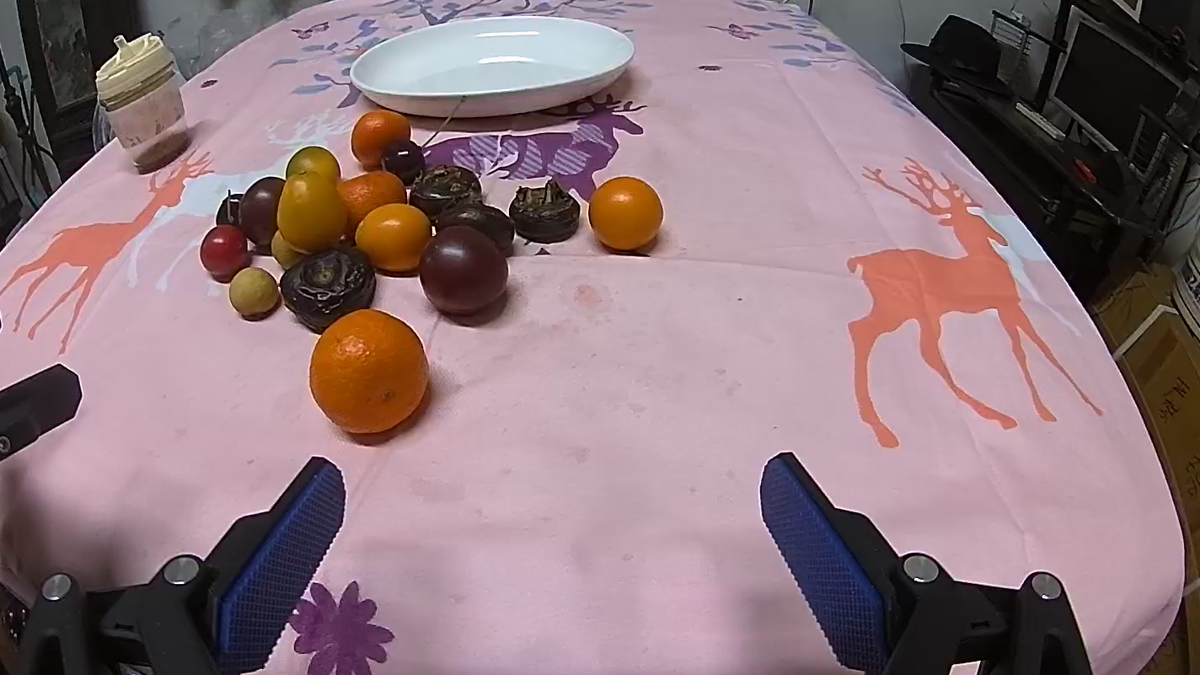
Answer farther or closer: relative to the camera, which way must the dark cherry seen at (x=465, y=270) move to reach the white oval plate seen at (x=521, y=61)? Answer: farther
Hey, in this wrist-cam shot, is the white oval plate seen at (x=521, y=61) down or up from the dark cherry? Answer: up
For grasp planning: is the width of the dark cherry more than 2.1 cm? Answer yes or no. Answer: yes
